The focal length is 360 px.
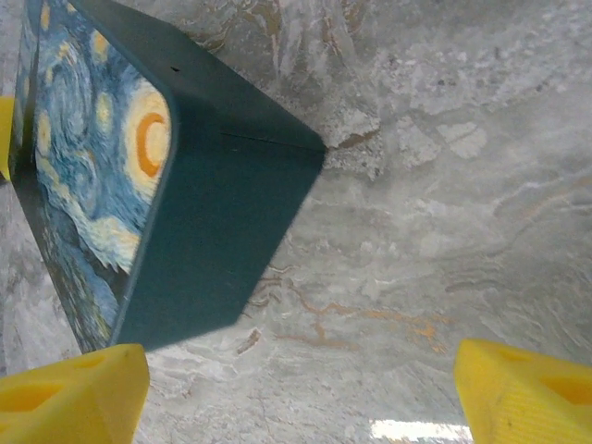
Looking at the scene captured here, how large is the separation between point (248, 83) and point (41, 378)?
0.154 m

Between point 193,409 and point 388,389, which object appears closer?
point 388,389

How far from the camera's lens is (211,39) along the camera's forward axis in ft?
0.690

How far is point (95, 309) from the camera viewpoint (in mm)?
150

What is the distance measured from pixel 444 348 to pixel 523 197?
2.33 inches

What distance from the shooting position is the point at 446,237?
129 mm

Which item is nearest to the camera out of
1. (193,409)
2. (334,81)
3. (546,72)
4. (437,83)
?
(546,72)

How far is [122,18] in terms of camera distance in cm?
16.4

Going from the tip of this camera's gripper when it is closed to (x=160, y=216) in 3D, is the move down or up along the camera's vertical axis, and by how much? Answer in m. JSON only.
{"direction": "up", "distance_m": 0.037}

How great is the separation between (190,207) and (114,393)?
0.191ft

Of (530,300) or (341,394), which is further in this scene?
(341,394)

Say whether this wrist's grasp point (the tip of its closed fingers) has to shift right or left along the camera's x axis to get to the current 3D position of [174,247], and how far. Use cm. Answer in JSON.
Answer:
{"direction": "left", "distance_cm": 4.4}

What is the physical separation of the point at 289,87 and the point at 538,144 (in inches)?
4.26

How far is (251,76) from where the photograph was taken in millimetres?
190

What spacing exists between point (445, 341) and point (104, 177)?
0.465 ft

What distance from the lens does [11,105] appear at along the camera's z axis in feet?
0.772

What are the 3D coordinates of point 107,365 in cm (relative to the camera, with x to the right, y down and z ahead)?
(-4.1, 3.1, 7.8)

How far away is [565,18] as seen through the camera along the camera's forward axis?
0.104 m

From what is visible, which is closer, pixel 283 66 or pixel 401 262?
pixel 401 262

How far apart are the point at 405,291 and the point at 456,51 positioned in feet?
0.290

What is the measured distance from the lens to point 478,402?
0.083 m

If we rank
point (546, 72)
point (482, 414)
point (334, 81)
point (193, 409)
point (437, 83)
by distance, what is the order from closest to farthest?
point (482, 414) → point (546, 72) → point (437, 83) → point (334, 81) → point (193, 409)

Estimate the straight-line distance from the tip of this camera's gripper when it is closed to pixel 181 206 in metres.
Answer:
0.060

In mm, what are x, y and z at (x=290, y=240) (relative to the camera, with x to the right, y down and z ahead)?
(-3, 9, 177)

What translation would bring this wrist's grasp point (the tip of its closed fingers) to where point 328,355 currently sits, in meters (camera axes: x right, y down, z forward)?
(0.013, 0.026, 0.072)

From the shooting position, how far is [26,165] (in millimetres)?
207

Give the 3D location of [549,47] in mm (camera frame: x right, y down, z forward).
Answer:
(75, -52, 107)
